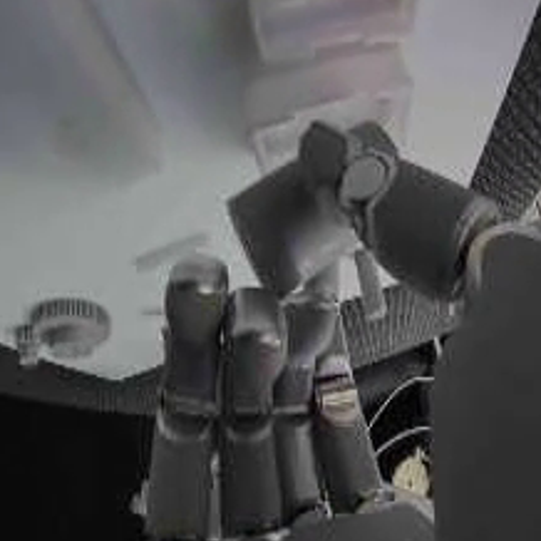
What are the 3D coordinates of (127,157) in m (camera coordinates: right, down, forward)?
(-0.067, -0.041, 0.149)

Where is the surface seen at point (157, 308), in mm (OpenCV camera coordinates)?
(-94, 23, 275)

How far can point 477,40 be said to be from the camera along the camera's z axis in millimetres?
117

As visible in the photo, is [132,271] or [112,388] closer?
[132,271]

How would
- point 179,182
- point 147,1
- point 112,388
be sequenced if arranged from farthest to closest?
point 112,388 > point 179,182 > point 147,1

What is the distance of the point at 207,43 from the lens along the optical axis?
0.115 metres

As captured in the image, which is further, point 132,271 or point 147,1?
point 132,271

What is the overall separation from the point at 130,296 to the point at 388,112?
0.662ft

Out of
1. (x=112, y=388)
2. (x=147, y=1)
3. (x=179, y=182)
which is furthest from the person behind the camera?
(x=112, y=388)

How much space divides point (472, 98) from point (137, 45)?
0.505ft

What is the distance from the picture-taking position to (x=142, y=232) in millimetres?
193

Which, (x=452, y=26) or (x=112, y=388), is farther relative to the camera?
(x=112, y=388)

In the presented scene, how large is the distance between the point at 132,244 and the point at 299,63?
5.10 inches

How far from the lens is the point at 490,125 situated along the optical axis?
160 mm

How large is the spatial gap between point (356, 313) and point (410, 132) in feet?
0.810

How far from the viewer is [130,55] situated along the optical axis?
0.112 m

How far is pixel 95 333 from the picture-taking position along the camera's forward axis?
0.858 ft

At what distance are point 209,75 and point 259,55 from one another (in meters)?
0.020

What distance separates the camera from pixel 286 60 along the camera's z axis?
0.120m

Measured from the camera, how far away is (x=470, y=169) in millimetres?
193

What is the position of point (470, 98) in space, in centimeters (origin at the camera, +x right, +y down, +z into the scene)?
(9.7, -7.6, 14.4)

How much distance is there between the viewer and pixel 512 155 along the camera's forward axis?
0.625 feet
